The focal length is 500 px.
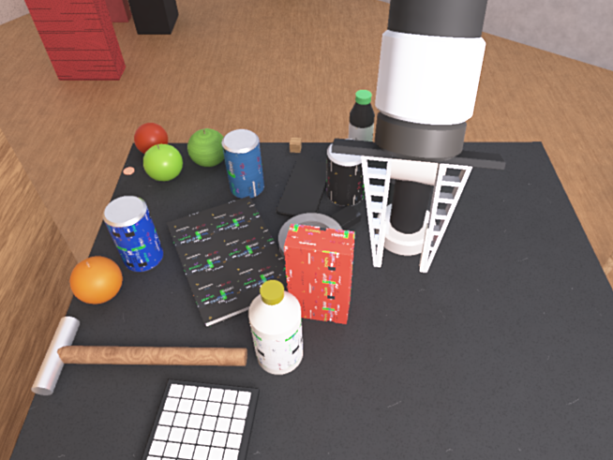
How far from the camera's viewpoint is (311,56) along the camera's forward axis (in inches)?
111.19

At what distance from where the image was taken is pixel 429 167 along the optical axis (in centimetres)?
73.4

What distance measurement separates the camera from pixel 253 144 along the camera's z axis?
89.4cm

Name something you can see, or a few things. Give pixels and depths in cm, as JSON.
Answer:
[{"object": "ball", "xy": [150, 136], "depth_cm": 101.8}, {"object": "block", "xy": [347, 217], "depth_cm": 91.3}, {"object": "bottle", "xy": [362, 117], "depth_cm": 95.6}]

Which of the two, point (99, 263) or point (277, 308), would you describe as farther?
point (99, 263)

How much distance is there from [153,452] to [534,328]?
22.67 inches

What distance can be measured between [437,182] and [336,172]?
1.794 ft

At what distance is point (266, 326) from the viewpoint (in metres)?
0.652

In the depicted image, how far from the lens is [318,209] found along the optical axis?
952 millimetres

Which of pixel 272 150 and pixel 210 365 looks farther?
pixel 272 150

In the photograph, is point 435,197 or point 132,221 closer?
point 435,197

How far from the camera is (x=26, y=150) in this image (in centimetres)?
232.0

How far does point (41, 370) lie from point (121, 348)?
106 mm

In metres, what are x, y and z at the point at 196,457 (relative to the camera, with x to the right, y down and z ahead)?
(-0.138, 0.286, 0.652)

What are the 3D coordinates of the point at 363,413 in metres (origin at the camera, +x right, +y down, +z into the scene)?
(0.078, 0.252, 0.698)

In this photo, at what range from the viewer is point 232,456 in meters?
0.651

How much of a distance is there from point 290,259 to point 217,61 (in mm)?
2376

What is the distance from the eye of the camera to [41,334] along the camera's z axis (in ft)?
4.121
